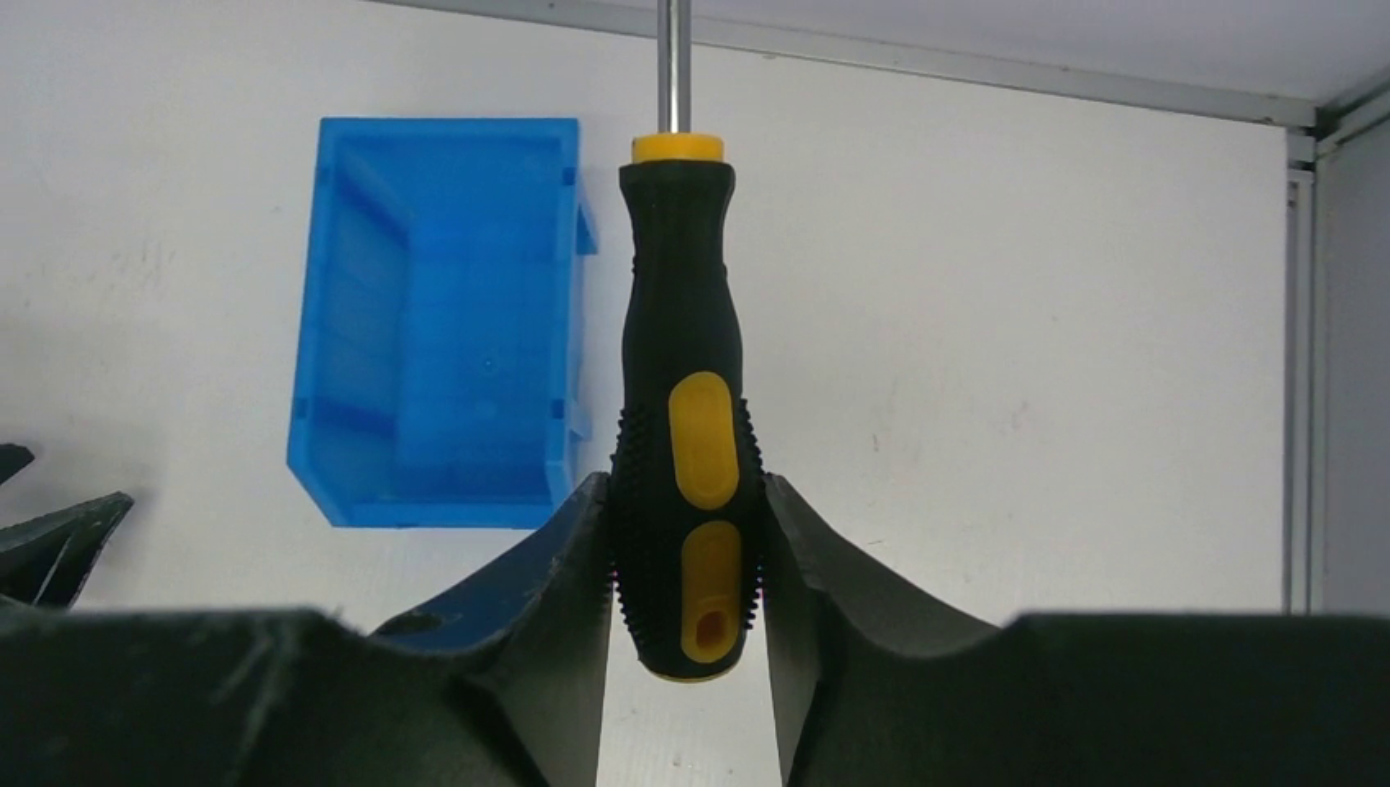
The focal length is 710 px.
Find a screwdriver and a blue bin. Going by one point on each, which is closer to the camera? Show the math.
Screwdriver: pixel (687, 504), depth ≈ 12.5 cm
Blue bin: pixel (436, 418), depth ≈ 49.2 cm
Depths: 12.5 < 49.2
Closer: screwdriver
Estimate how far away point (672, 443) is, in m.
0.127
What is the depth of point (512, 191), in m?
0.474
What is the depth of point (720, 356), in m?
0.131
